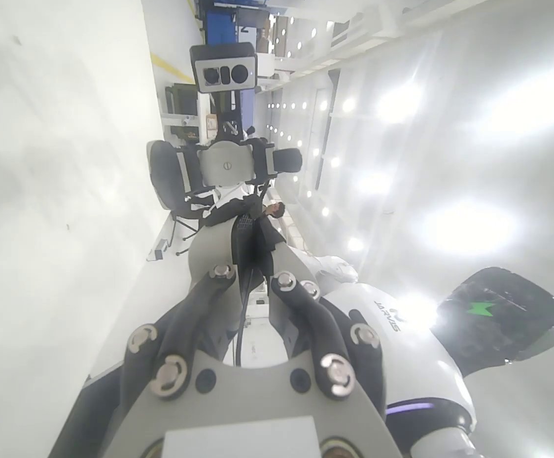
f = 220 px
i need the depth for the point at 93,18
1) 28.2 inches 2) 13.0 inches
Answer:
2)
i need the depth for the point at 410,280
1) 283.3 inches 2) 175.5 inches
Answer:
2)
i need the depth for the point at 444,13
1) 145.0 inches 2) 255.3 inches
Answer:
1)
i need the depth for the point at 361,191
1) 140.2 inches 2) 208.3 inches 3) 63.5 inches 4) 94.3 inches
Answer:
2)
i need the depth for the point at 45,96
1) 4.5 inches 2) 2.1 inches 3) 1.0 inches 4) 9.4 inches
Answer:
4)
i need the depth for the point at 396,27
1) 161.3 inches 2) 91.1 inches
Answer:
1)
